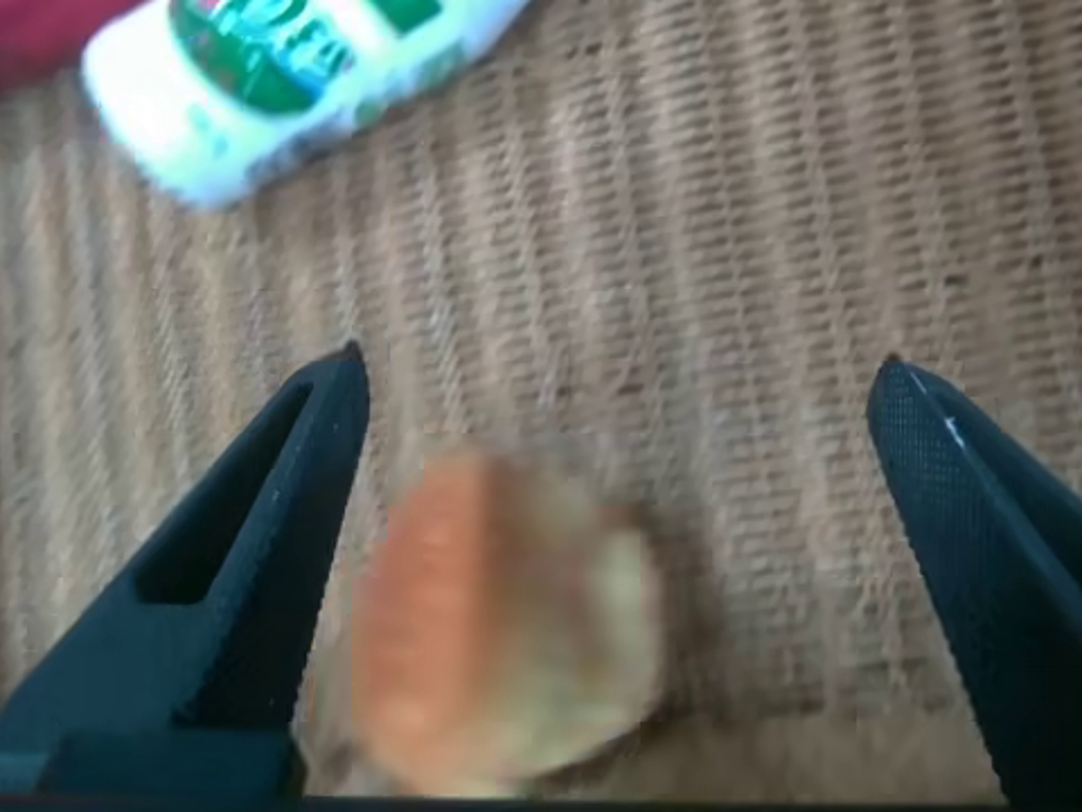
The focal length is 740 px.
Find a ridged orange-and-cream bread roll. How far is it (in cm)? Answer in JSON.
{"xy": [510, 587], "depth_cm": 15.0}
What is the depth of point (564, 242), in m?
0.221
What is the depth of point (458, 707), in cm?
14.9
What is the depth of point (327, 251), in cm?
22.8
